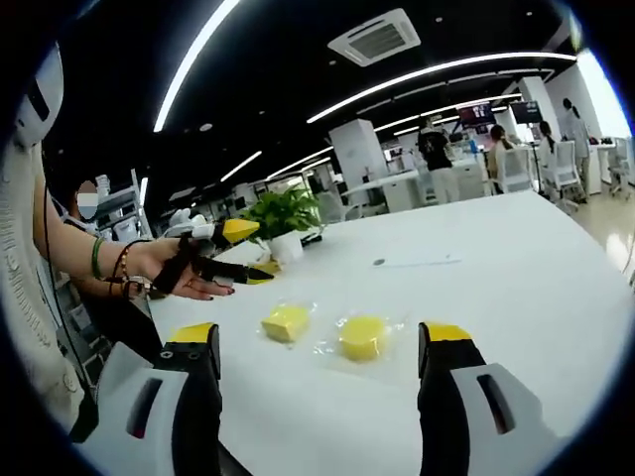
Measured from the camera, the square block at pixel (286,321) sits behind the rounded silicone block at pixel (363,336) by 0.10 m.
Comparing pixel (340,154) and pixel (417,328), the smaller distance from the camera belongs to pixel (417,328).
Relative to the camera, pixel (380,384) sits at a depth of 0.23 m.
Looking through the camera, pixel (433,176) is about 2.42 m away.
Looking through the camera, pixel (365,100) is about 4.36 m away.
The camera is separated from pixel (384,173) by 5.53 m.
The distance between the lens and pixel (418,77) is 3.32 m.
